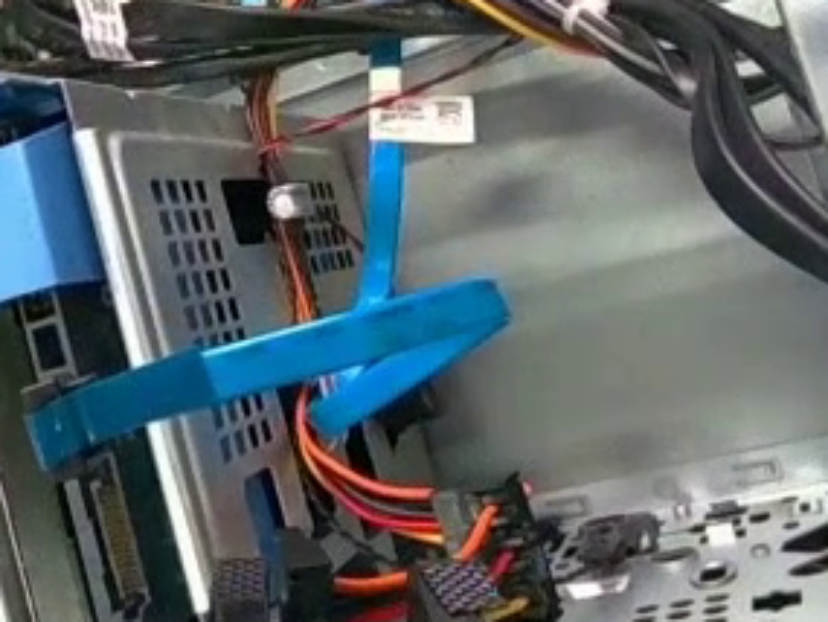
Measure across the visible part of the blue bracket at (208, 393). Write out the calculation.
Physical size ≈ 7.6 cm
Edges: (34, 438), (507, 318)
Apparent size = √((507 - 34)² + (438 - 318)²) = 488 px
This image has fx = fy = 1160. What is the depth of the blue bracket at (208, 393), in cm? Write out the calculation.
Depth = focal length × physical size / apparent size = 1160 × 7.6 / 488 = 18.1 cm
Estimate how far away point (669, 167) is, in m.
0.311
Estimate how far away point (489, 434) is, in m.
0.329
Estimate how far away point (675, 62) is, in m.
0.235
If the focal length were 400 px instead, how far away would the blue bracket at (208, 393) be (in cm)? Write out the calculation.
Depth = focal length × physical size / apparent size = 400 × 7.6 / 488 = 6.2 cm
